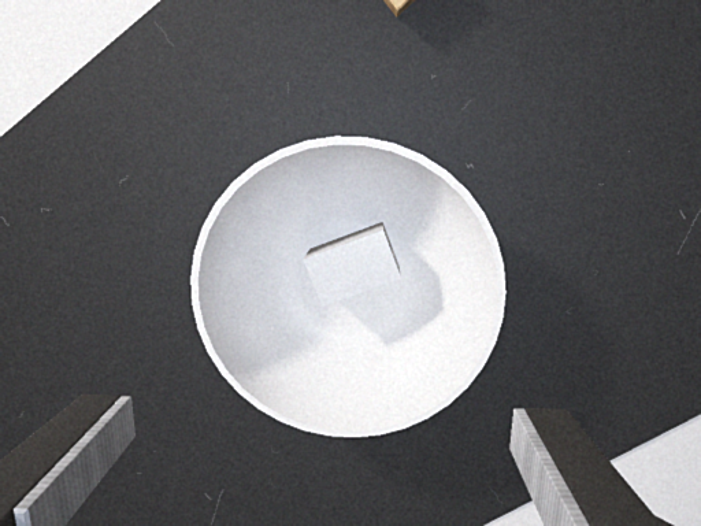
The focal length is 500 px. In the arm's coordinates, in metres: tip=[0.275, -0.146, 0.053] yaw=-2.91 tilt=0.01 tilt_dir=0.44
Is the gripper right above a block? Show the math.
Block: pixel (352, 265)
Going straight down, the gripper lands at: (349, 276)
Error right in the picture ≈ 0.001 m
Error up in the picture ≈ 0.006 m
Picture right, in the arm's axes = (cos(yaw), sin(yaw)) = (cos(-2.91), sin(-2.91)) = (-0.973, -0.230)
Picture up, in the arm's axes = (-sin(yaw), cos(yaw)) = (0.230, -0.973)
Move = error right · picture right + error up · picture up = 0.001 · (-0.973, -0.230) + 0.006 · (0.230, -0.973) = (0.000, -0.006) m
Goal = tip + move = (0.275, -0.146) + (0.000, -0.006) = (0.275, -0.152) m
Length of the move = √(0.000² + (-0.006)²) = 0.006 m
Lined up (within 0.02 m)? 0.006 < 0.02, so yes
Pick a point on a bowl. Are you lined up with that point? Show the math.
Bowl: pixel (362, 337)
Going straight down, the gripper lands at: (349, 276)
Error right in the picture ≈ 0.005 m
Error up in the picture ≈ -0.039 m
Picture right, in the arm's axes = (cos(yaw), sin(yaw)) = (cos(-2.91), sin(-2.91)) = (-0.973, -0.230)
Picture up, in the arm's axes = (-sin(yaw), cos(yaw)) = (0.230, -0.973)
Move = error right · picture right + error up · picture up = 0.005 · (-0.973, -0.230) + (-0.039) · (0.230, -0.973) = (-0.014, 0.037) m
Goal = tip + move = (0.275, -0.146) + (-0.014, 0.037) = (0.261, -0.109) m
Length of the move = √((-0.014)² + 0.037²) = 0.040 m
Lined up (within 0.02 m)? 0.040 ≥ 0.02, so no
